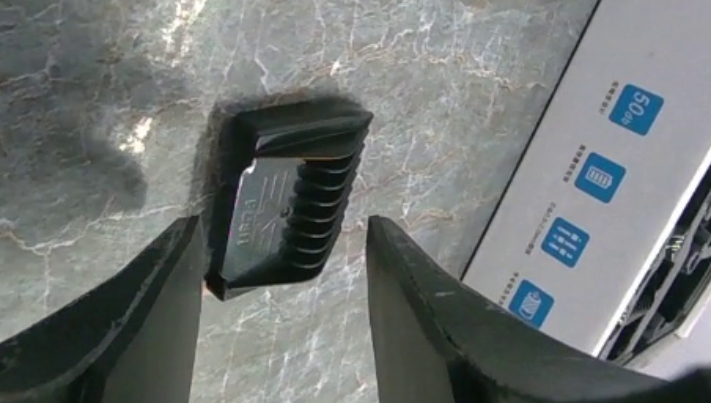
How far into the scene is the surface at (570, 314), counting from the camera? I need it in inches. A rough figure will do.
11
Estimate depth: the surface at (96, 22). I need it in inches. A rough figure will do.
5
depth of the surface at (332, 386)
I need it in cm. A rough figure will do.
27
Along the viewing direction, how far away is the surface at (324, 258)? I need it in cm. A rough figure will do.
19
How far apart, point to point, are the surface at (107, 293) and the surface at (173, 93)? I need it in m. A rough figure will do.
0.06
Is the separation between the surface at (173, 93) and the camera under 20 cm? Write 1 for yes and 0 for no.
1
